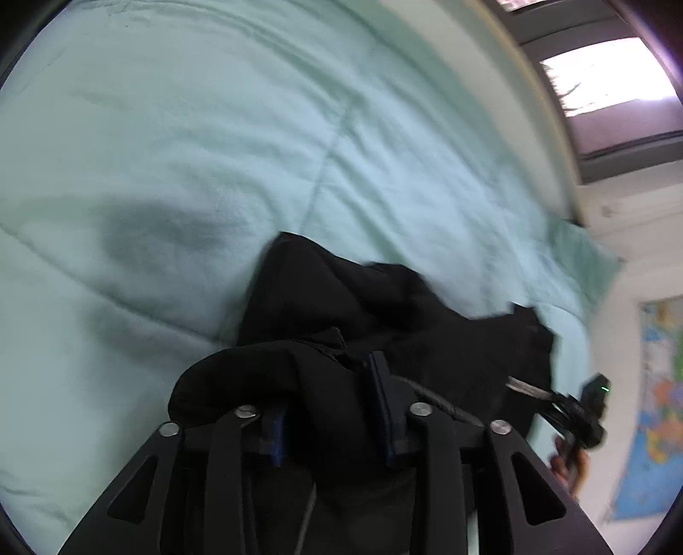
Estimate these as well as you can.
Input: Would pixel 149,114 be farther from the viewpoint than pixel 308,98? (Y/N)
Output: N
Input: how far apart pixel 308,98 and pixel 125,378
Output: Looks like 0.322 metres.
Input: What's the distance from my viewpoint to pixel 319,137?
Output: About 0.250 metres.
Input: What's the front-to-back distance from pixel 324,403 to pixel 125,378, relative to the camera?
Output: Looks like 0.040 metres.
